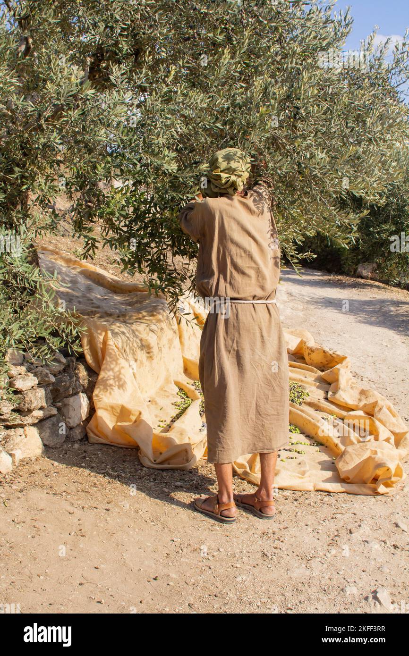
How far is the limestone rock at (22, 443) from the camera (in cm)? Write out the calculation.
Edge pixels: (1, 443), (42, 444)
True size ≈ 34.3 cm
Size in pixels = √((42 − 1)² + (444 − 443)²) = 41 px
Focal length ≈ 560 px
Distance from the camera = focal length × true size ÷ size in pixels = 560 × 34.3 ÷ 41 = 468.5 cm
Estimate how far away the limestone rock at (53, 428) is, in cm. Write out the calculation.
Edge pixels: (46, 418), (59, 446)
True size ≈ 26.8 cm
Size in pixels = √((59 − 46)² + (446 − 418)²) = 31 px
Distance from the camera = focal length × true size ÷ size in pixels = 560 × 26.8 ÷ 31 = 484.1 cm
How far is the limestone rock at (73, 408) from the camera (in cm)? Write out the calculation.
Edge pixels: (62, 416), (89, 402)
True size ≈ 28.0 cm
Size in pixels = √((89 − 62)² + (416 − 402)²) = 30 px
Distance from the camera = focal length × true size ÷ size in pixels = 560 × 28.0 ÷ 30 = 522.7 cm
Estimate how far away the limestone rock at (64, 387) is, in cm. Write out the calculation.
Edge pixels: (72, 372), (53, 402)
True size ≈ 32.0 cm
Size in pixels = √((72 − 53)² + (402 − 372)²) = 36 px
Distance from the camera = focal length × true size ÷ size in pixels = 560 × 32.0 ÷ 36 = 497.8 cm
